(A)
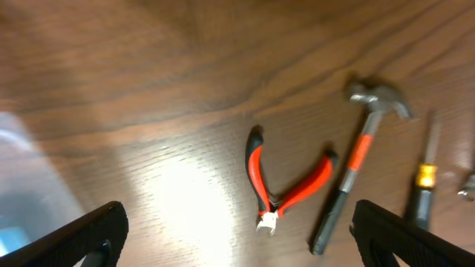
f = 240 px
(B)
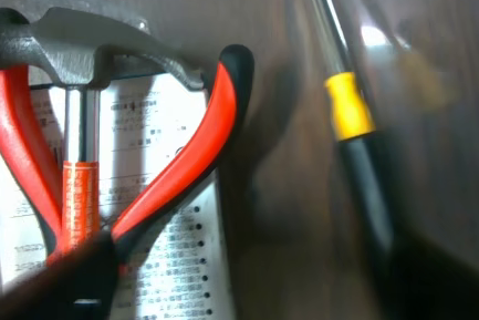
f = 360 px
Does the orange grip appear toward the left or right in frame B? left
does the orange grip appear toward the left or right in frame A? right
